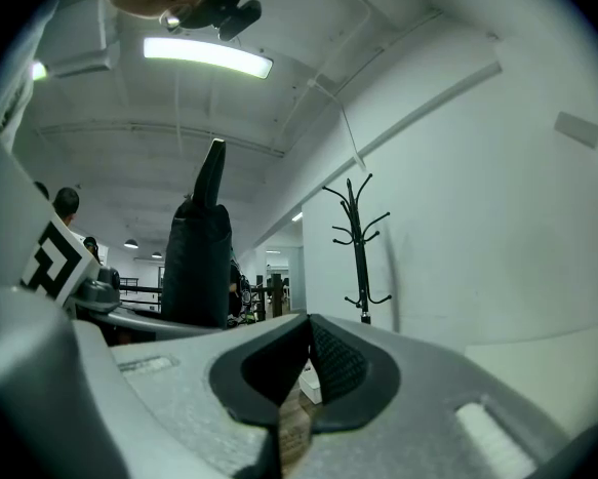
How much farther away does the point at x=284, y=177 sit than the point at x=377, y=127?
=> 1.78 m
How much farther away does the point at x=299, y=243 sit than the point at x=244, y=136?
=> 2.98 m
How much farther away does the point at x=286, y=257 sit than the point at x=277, y=92?
=> 3.78 m
what depth is the point at x=432, y=278 at
=> 0.68 m
distance from the point at x=284, y=177 to the point at x=277, y=92?
=> 1.43 m
How far would I have to move to get from the point at x=244, y=136 to the point at x=377, y=127 in a straight line?
=> 2.40 m
how far is the point at x=432, y=278 from the point at x=286, y=257 in real life
=> 4.97 m
